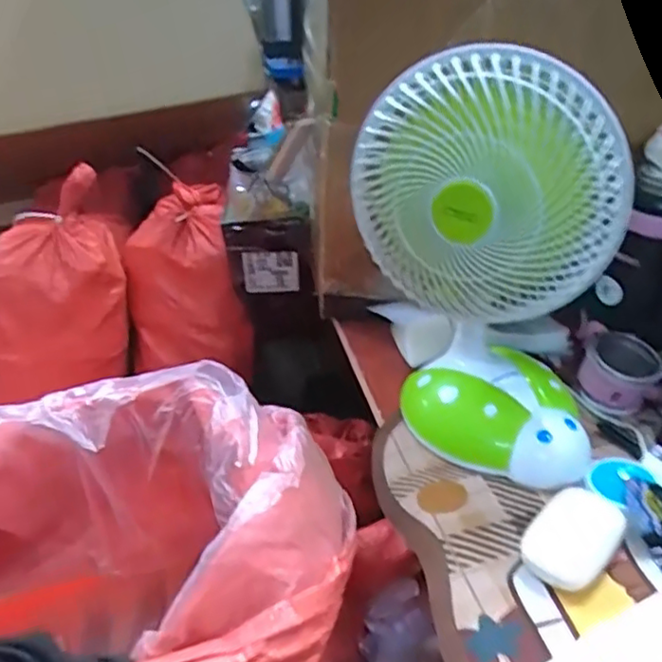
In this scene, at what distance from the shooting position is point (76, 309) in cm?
85.9

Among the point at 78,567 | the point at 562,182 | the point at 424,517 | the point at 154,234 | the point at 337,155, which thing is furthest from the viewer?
the point at 154,234

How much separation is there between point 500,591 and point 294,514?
162 millimetres

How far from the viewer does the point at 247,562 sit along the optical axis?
449mm

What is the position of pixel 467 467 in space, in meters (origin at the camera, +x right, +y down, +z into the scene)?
(0.125, 0.125, 0.587)

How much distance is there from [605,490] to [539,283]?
0.187 metres

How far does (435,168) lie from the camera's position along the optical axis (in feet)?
1.555

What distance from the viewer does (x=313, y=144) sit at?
757mm

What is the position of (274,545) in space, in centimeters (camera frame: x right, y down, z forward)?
(-4.1, 15.6, 46.5)

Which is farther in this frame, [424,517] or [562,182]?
[424,517]

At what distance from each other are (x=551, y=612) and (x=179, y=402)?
1.092ft

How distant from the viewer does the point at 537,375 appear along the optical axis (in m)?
0.639

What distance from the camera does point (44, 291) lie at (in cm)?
90.2

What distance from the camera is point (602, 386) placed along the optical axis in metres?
0.635

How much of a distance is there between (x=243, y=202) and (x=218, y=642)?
0.537 m

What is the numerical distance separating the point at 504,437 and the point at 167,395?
31.2cm

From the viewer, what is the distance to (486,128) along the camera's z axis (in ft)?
1.484

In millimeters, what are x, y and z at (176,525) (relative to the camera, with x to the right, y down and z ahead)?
(-147, 186, 612)

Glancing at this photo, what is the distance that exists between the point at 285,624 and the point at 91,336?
0.569 m

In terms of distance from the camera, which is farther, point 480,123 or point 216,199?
point 216,199

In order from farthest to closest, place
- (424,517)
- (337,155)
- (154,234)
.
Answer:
(154,234) → (337,155) → (424,517)

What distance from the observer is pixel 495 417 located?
1.989 feet

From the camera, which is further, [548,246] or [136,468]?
[136,468]
